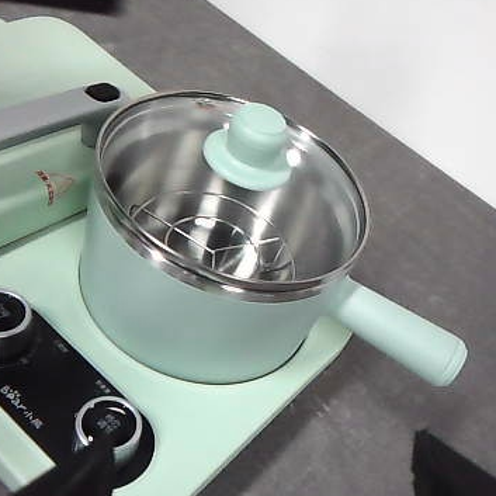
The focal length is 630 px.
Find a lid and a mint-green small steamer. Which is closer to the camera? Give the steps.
Lid: at (256, 188), depth ~ 32.9 cm
Mint-green small steamer: at (228, 219), depth ~ 40.5 cm
Compare the depths: 32.9 < 40.5
Answer: lid
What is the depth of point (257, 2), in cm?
77.7
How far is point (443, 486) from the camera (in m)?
0.103
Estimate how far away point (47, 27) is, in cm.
49.2
